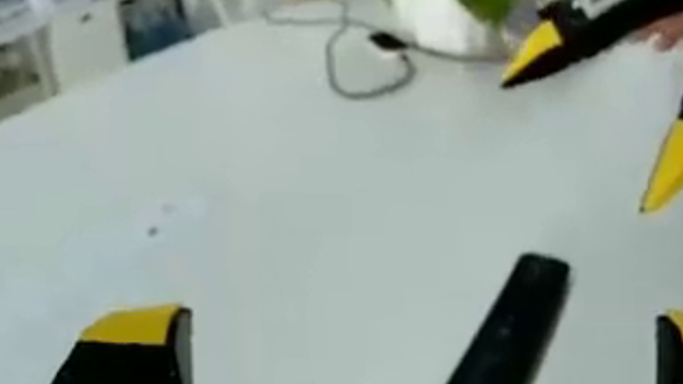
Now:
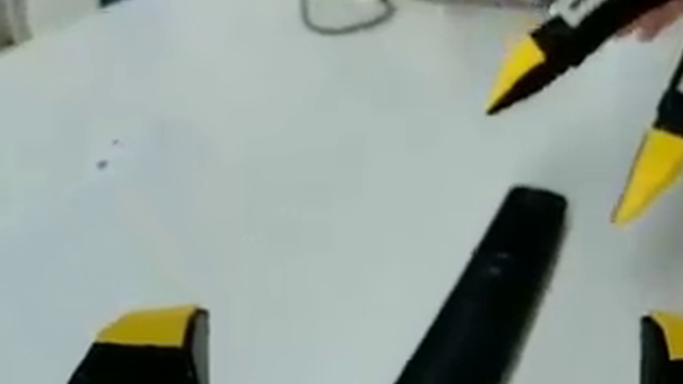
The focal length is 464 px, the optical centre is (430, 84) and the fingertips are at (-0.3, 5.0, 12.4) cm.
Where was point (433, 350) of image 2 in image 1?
out of view
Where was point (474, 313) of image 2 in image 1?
[489, 362]
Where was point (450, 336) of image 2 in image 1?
[470, 382]
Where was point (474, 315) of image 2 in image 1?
[489, 364]
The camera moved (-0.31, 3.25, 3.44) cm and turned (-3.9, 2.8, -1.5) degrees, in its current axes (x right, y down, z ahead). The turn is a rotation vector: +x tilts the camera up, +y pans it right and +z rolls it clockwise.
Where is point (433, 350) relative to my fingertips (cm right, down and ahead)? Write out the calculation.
In image 1: out of view, so can't triangulate
Depth ≈ 17.0 cm
Right of the camera ≈ 0.1 cm
Down from the camera ≈ 11.0 cm
Offset = (right, down, depth) - fingertips = (0.1, 11.0, 17.0) - (-0.3, 5.0, 12.4) = (0.4, 6.0, 4.6) cm
Between the fingers? no
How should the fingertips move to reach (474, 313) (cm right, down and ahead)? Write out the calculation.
In image 1: (489, 362)
Lens distortion: too large to triangulate
Depth ≈ 18.6 cm
Right of the camera ≈ 2.0 cm
Down from the camera ≈ 10.1 cm
Offset = (right, down, depth) - fingertips = (2.0, 10.1, 18.6) - (-0.3, 5.0, 12.4) = (2.3, 5.1, 6.2) cm
Between the fingers? no
